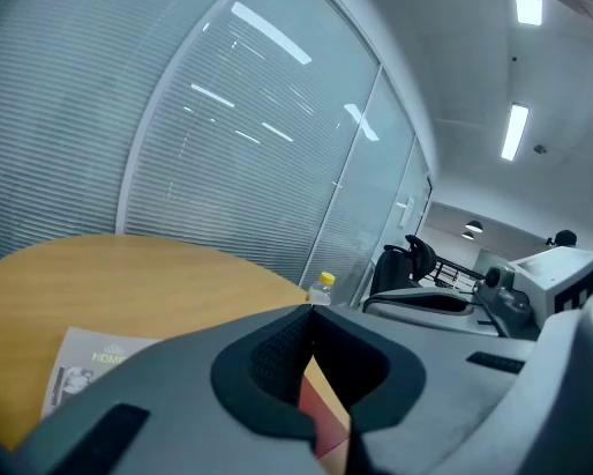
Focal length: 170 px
> What's the camera's distance to the spot at <291, 202>?
About 39.2 inches
> Now find how far the spot at <391, 142> is from the spot at <333, 99>.
About 34.5 inches
> which is deeper the spot at <245, 93> or the spot at <333, 99>
The spot at <333, 99>
> The spot at <220, 259> is how far from the spot at <291, 202>?
About 19.9 inches
> Of the spot at <226, 97> and the spot at <306, 124>, which has the smaller depth?
The spot at <226, 97>
> Is the spot at <220, 259> more in the foreground than the spot at <391, 142>? Yes or no?
Yes
